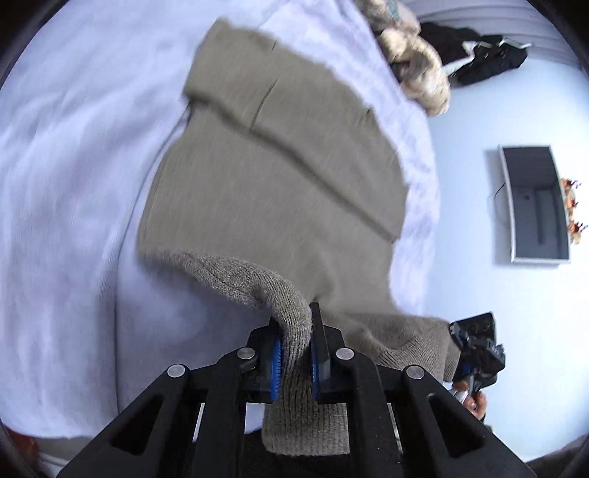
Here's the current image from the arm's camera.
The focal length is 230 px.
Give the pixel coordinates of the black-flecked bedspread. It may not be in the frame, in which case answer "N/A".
N/A

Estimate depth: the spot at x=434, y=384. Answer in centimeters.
5.3

